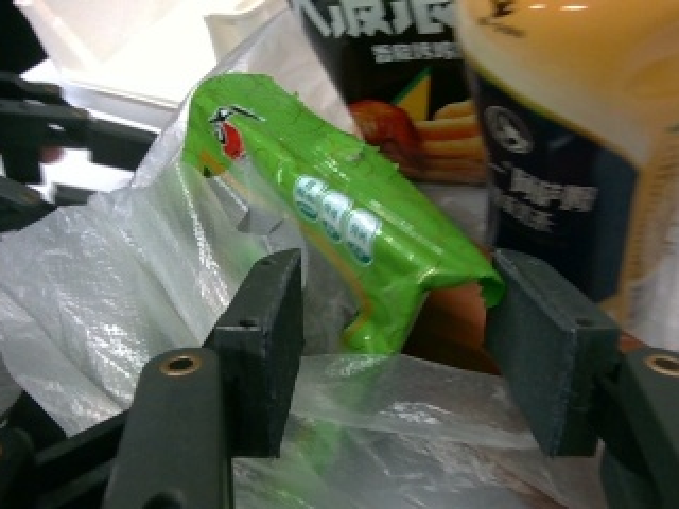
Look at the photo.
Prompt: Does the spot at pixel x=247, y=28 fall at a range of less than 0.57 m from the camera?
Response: yes

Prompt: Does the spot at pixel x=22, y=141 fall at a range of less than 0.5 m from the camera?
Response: yes

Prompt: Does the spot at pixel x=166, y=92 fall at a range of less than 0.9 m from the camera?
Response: yes

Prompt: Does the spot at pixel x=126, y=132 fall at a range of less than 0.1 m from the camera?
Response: no

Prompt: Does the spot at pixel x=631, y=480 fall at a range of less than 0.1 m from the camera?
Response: yes

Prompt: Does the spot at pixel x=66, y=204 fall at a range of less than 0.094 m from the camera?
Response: no

